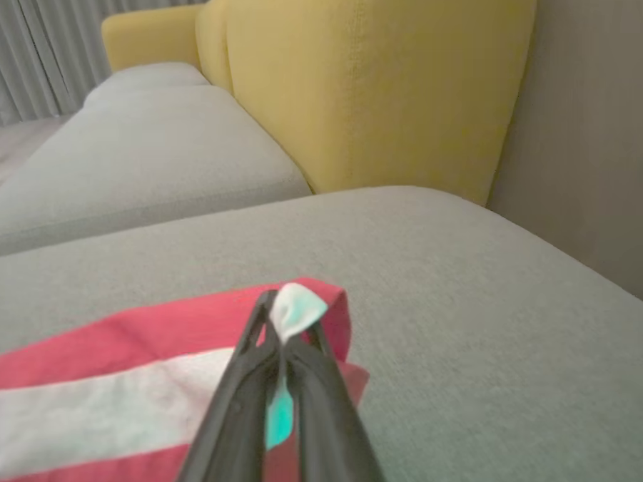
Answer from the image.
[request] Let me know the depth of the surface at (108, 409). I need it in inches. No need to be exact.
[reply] Roughly 5 in
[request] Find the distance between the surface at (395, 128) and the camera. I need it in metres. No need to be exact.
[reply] Roughly 0.54 m
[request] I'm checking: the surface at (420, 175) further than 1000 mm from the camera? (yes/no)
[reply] No
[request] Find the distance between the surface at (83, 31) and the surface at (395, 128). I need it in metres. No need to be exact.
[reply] Roughly 3.39 m
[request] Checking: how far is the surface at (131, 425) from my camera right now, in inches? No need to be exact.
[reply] Roughly 5 in
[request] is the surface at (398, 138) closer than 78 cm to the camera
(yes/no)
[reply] Yes
